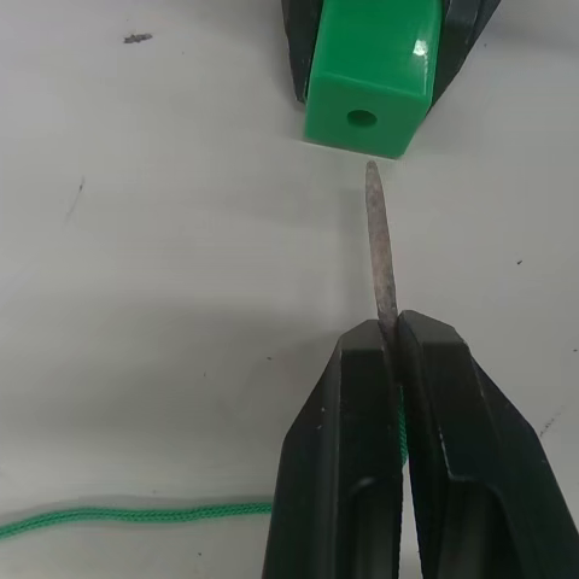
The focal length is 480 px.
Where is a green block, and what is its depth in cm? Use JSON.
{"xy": [370, 83], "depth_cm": 10.3}
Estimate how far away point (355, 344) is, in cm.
7.9
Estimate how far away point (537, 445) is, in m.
0.06
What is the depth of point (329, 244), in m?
0.12
